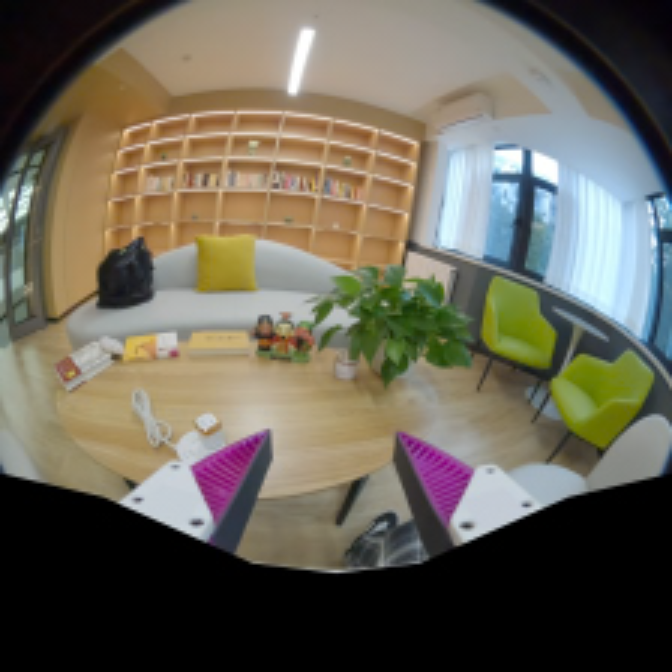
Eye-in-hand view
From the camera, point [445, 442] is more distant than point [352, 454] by 0.70 meters.
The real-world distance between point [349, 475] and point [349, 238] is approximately 3.14 meters.
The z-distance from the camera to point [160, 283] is 1.40 meters.
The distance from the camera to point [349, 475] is 0.45 meters.
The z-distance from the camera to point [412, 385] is 0.79 meters.
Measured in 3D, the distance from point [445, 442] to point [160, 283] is 1.94 meters.
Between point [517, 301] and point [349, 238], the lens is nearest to point [517, 301].
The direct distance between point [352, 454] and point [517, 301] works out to 2.06 meters.
